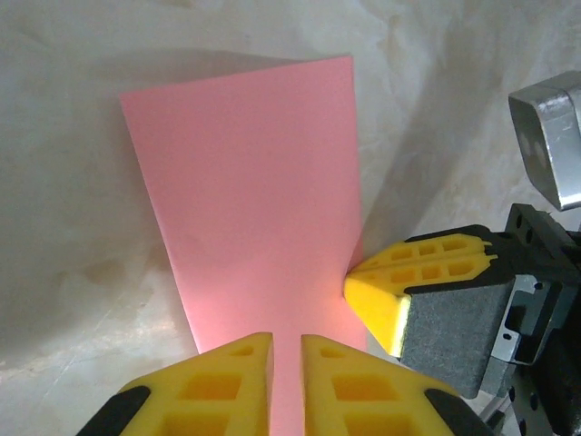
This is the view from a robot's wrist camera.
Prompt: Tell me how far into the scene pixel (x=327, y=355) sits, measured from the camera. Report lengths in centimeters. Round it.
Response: 8 centimeters or so.

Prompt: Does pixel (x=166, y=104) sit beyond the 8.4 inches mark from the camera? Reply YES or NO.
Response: NO

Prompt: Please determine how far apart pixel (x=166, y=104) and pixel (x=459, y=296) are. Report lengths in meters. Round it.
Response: Approximately 0.12 meters.

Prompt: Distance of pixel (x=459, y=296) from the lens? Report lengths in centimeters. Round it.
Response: Maybe 13 centimeters.

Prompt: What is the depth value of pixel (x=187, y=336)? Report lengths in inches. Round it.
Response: I'd say 5 inches.

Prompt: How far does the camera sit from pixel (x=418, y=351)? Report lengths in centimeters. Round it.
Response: It's 15 centimeters away.

